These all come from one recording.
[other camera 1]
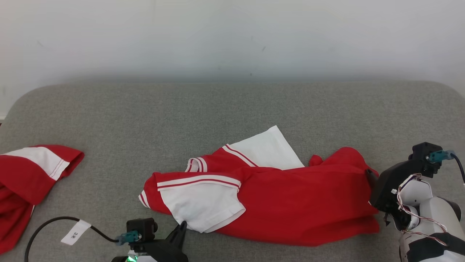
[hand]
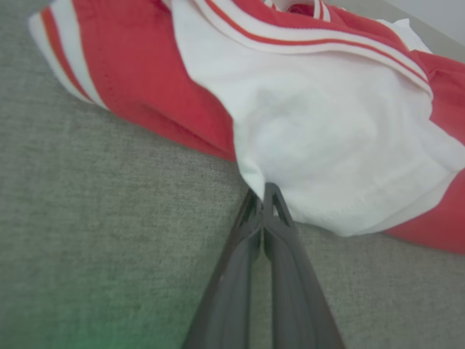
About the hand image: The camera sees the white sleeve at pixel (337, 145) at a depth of 10.5 centimetres.
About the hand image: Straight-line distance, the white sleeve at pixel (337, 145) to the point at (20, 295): 12.7 centimetres.
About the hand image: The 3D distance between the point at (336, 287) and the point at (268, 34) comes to 12.4 centimetres.
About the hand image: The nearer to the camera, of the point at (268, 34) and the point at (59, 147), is the point at (59, 147).
